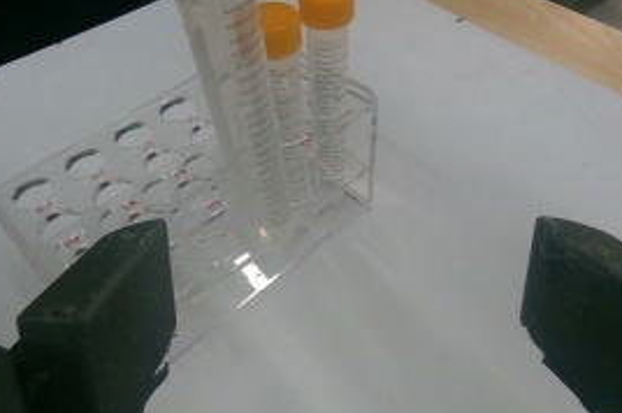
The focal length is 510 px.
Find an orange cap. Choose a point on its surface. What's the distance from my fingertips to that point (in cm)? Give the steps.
Where the fingertips would meet: at (352, 284), depth ≈ 11.2 cm
Orange cap: at (328, 17), depth ≈ 18.3 cm
Forward = object depth − fingertip depth = 18.3 − 11.2 = 7.1 cm
Right of the fingertips ≈ -0.3 cm
Down from the fingertips ≈ -9.3 cm
Distance = √(forward² + right² + down²) = √(7.1² + (-0.3)² + (-9.3)²) = 11.7 cm
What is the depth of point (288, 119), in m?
0.203
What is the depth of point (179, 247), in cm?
19.0
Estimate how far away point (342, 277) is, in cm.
25.4
